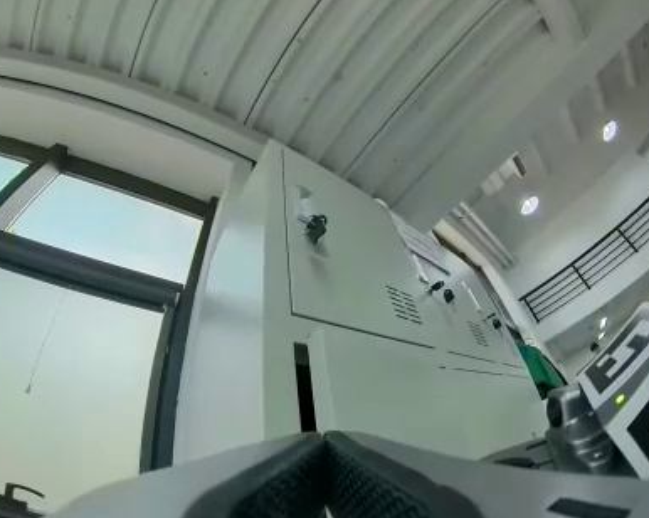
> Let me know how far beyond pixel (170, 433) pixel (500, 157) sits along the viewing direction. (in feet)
3 feet
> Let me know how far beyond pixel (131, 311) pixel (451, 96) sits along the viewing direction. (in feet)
2 feet
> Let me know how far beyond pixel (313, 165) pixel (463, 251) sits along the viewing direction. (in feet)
15 feet
